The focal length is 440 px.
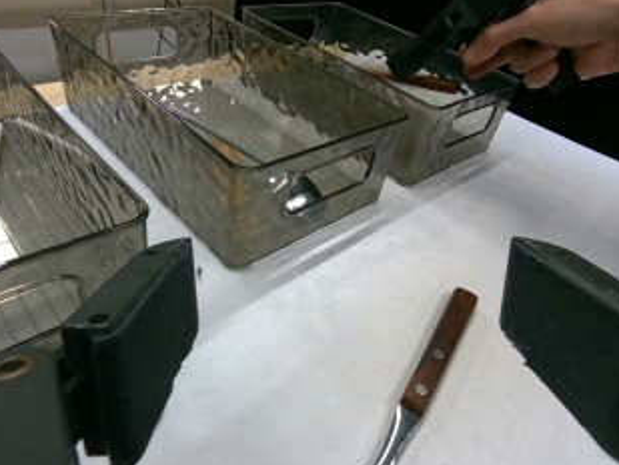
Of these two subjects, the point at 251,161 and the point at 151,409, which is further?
the point at 251,161

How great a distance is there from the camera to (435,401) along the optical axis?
226mm

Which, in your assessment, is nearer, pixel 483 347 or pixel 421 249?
pixel 483 347

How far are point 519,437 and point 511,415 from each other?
0.012m

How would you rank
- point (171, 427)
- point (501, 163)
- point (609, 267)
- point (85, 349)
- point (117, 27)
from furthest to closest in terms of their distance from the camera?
point (501, 163) > point (117, 27) > point (609, 267) > point (171, 427) > point (85, 349)

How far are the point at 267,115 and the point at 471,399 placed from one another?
0.315m

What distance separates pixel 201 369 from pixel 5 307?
10.8cm

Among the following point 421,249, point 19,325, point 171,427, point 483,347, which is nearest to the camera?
point 171,427

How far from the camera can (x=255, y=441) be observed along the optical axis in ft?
0.644

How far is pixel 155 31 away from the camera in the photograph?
0.415 metres

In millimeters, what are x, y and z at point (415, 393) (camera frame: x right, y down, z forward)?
(53, 81, 217)

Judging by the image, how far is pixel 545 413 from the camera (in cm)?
23.1

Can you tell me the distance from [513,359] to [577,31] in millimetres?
233

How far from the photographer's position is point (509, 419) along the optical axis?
0.225 metres

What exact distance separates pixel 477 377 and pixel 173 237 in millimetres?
206

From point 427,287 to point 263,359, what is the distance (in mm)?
125

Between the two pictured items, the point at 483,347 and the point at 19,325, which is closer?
the point at 19,325

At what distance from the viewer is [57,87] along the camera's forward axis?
1.396 ft

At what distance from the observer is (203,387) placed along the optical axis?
0.212 m

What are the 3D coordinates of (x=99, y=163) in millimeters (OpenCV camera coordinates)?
(-102, -34, 213)

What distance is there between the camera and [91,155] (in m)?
0.216

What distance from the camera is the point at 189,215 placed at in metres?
0.287

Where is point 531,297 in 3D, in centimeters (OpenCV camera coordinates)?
(4.5, 1.3, 8.7)
